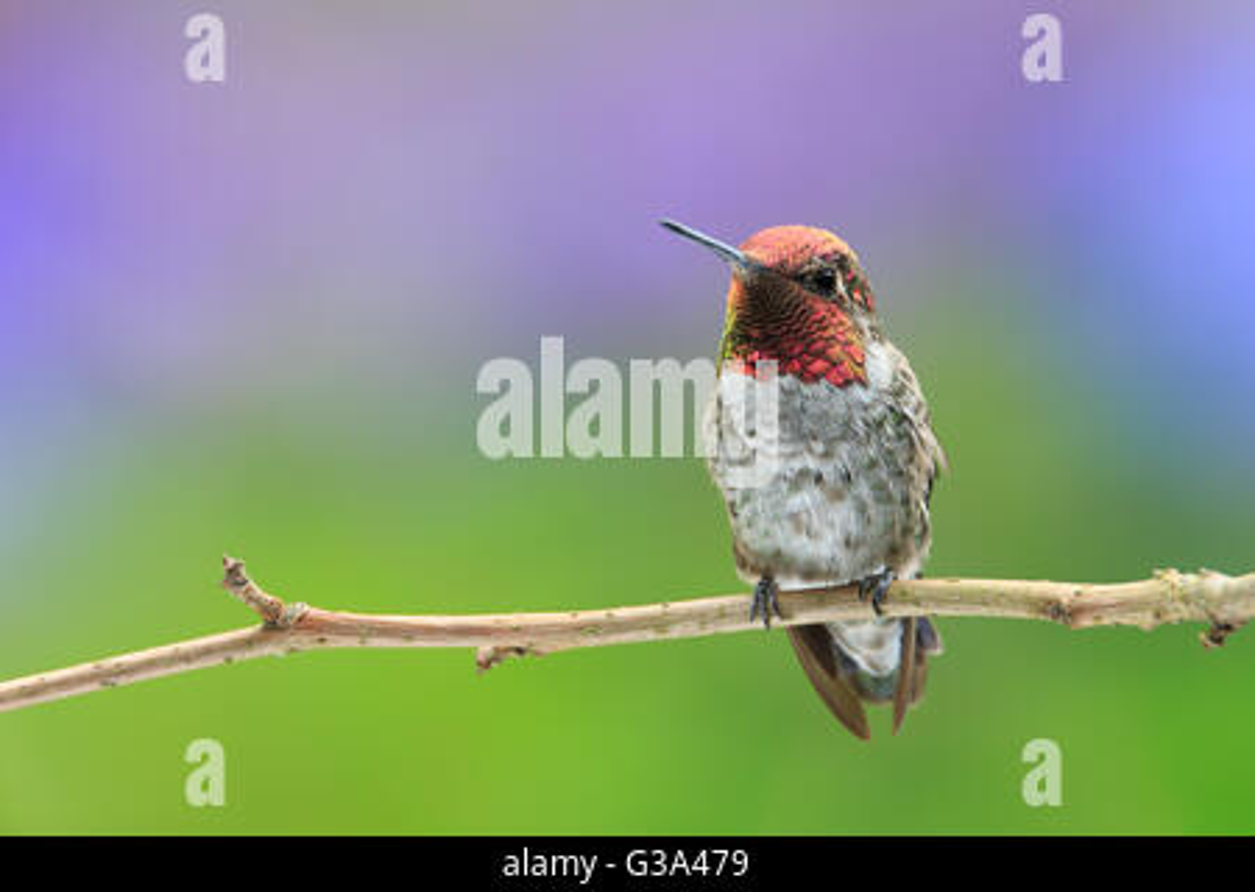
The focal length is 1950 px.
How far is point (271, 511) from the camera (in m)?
0.41
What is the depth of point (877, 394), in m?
0.31
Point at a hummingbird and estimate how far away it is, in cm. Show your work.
Location: (824, 461)
Opposite edges: (779, 227), (868, 734)
Size in pixels = sqrt((868 - 779)^2 + (734 - 227)^2) = 515 px
True size ≈ 8.2 cm
Depth = focal length * true size / size in pixels = 1950 * 8.2 / 515 = 31.0 cm
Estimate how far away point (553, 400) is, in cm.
33.9
